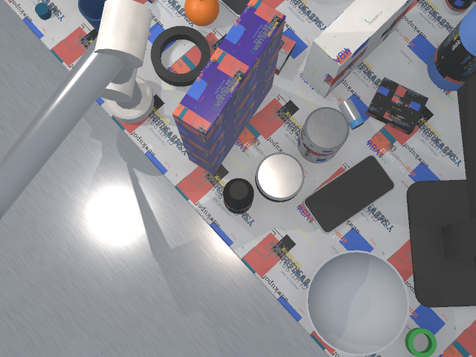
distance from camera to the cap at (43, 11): 106.4 centimetres
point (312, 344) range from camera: 171.6 centimetres
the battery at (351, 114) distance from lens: 103.0 centimetres
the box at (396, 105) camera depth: 103.2 centimetres
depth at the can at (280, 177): 99.9 centimetres
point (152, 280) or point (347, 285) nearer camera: Point (347, 285)
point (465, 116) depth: 95.7 centimetres
